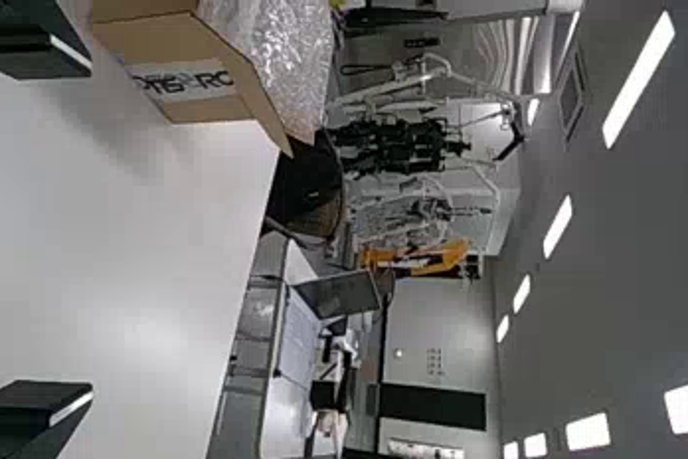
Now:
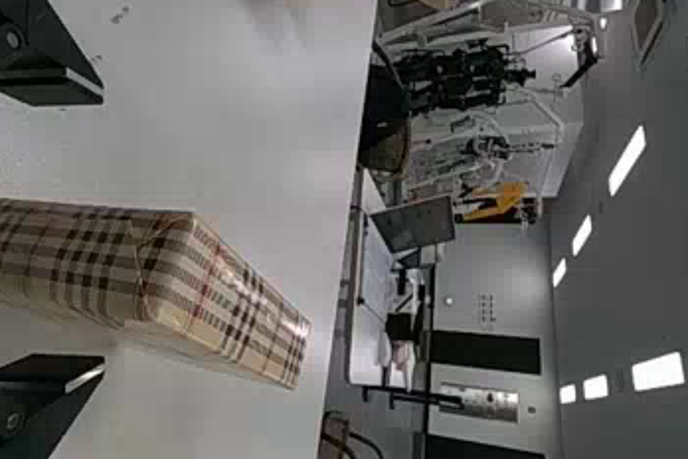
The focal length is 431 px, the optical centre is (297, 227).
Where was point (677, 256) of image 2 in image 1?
[600, 319]
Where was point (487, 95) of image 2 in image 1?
[428, 162]
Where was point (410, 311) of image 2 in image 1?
[333, 379]
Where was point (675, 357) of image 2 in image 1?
[601, 417]
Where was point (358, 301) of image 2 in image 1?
[275, 374]
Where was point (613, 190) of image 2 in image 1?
[548, 254]
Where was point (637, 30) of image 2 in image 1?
[563, 112]
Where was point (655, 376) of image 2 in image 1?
[585, 437]
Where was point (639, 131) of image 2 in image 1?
[567, 200]
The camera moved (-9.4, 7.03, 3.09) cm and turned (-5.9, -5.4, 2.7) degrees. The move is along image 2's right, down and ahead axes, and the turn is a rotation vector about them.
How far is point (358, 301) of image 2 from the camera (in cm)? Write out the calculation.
Same point in image 1: (275, 374)
Lens distortion: small
Corrected for the turn = (275, 374) rotated by (5.9, 5.4, -2.7) degrees = (321, 326)
Shift in x = 321 - 358 = -37 px
Pixels from centre = 321 - 297 = 24 px
Depth = (focal length × move right - pixels from centre × move ahead) / shift = (431 × (-9.4) - 24 × 3.09) / (-37) = (-4051.4 - 74.16) / (-37) = -4125.56 / (-37) = 111.5 cm
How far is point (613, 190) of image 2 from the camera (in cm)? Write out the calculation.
Same point in image 1: (548, 254)
Lens distortion: small
Corrected for the turn = (548, 254) rotated by (5.9, 5.4, -2.7) degrees = (606, 196)
Shift in x = 606 - 613 = -7 px, too small to triangulate
Estimated depth ≈ 547.1 cm
